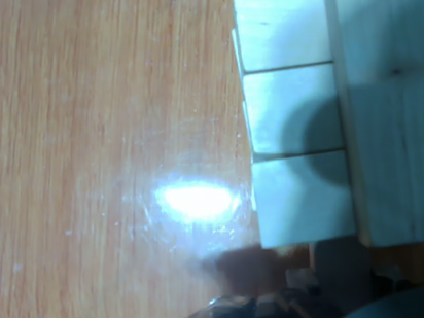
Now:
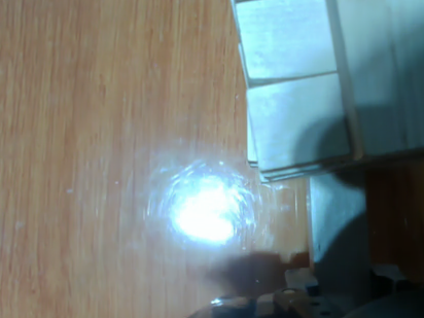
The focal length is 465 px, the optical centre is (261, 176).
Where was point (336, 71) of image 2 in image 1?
[342, 148]
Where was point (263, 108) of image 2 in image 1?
[269, 185]
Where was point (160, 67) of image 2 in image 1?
[159, 105]
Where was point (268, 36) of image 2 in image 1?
[276, 112]
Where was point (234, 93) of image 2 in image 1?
[235, 131]
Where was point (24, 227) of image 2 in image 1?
[21, 270]
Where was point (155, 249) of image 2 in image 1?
[156, 291]
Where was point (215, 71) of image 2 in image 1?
[216, 109]
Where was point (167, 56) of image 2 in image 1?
[166, 93]
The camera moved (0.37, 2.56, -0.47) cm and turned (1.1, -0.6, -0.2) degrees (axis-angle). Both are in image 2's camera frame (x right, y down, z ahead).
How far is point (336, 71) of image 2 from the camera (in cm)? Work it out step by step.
Same point in image 1: (342, 148)
Lens distortion: small
With the camera's turn undone = (342, 148) rotated by (-1.1, 0.6, 0.2) degrees = (347, 157)
Parallax in y = 157 - 71 = 86 px
Pixels from centre = 157 - 176 = -19 px
Depth = (focal length * move down - pixels from centre * move ahead) / parallax = (465 * 2.56 - (-19) * (-0.47)) / 86 = (1190.4 - 8.93) / 86 = 1181.47 / 86 = 13.7 cm
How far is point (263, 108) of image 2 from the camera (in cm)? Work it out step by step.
Same point in image 1: (269, 185)
Lens distortion: small
With the camera's turn undone = (269, 185) rotated by (-1.1, 0.6, 0.2) degrees = (274, 194)
Parallax in y = 194 - 108 = 86 px
Pixels from centre = 194 - 176 = 18 px
Depth = (focal length * move down - pixels from centre * move ahead) / parallax = (465 * 2.56 - 18 * (-0.47)) / 86 = (1190.4 - (-8.46)) / 86 = 1198.86 / 86 = 13.9 cm
